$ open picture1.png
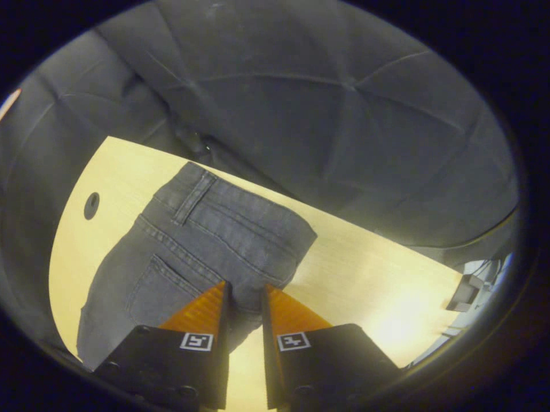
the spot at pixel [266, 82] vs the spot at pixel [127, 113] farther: spot at pixel [127, 113]
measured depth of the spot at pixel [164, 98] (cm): 40
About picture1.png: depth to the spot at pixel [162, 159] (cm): 21
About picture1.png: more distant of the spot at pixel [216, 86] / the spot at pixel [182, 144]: spot at pixel [182, 144]
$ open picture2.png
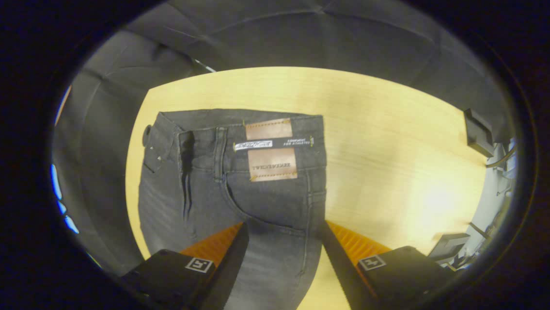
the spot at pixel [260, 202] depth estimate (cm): 16
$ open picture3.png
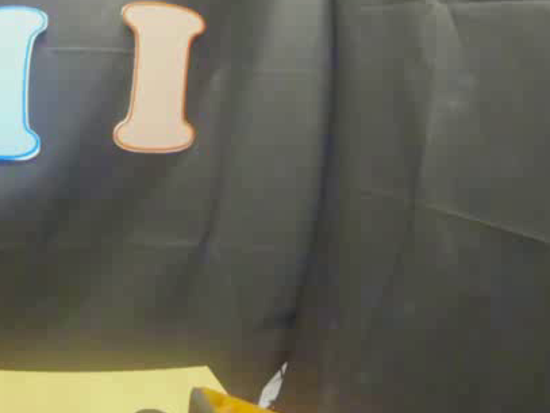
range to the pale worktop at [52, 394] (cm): 54
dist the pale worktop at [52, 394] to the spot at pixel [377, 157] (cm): 69
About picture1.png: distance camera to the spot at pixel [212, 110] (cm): 42
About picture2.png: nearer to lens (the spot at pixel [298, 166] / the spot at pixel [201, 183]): spot at pixel [298, 166]
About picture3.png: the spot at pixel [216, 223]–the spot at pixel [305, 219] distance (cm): 18
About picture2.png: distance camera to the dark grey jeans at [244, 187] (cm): 16
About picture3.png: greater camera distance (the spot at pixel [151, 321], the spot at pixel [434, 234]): spot at pixel [151, 321]
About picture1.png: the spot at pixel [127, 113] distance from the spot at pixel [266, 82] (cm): 43
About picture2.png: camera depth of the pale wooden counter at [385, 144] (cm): 13
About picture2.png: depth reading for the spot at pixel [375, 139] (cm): 14
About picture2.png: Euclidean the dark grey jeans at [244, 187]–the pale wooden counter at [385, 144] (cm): 16
